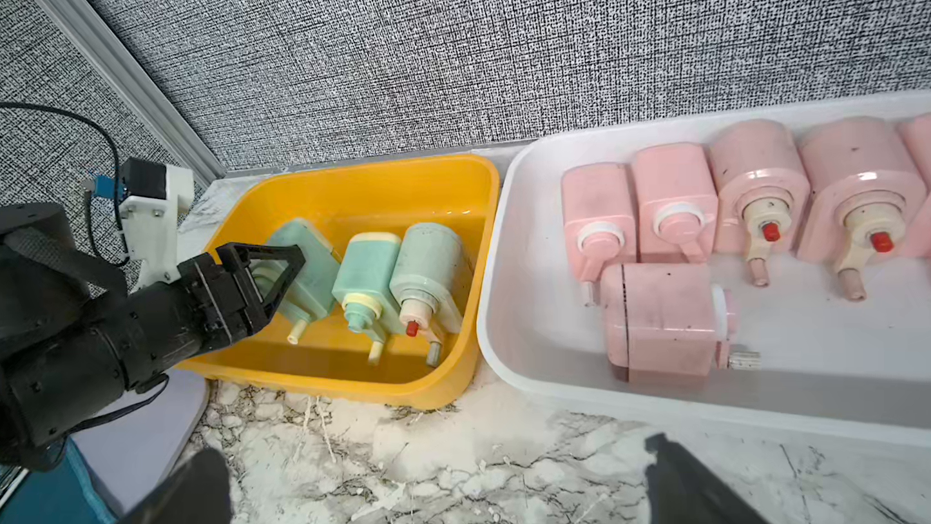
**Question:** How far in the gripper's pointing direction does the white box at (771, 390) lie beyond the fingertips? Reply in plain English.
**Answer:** The along-axis distance from the fingertips to the white box at (771, 390) works out to 159 mm.

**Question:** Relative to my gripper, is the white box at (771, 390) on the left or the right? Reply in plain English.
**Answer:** To grasp the white box at (771, 390), the jaws have to slide right.

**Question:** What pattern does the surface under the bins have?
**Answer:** A white and grey marble pattern

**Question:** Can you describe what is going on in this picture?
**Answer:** A black robotic gripper reaches into a yellow bin that holds several pale green plastic objects with spouts. Beside it, a white bin holds similar objects in pink, one of them lying apart from the row. Both bins sit in front of a speckled grey partition.

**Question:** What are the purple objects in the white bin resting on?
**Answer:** The objects in the white bin are pink, not purple; they rest on the bin's floor.

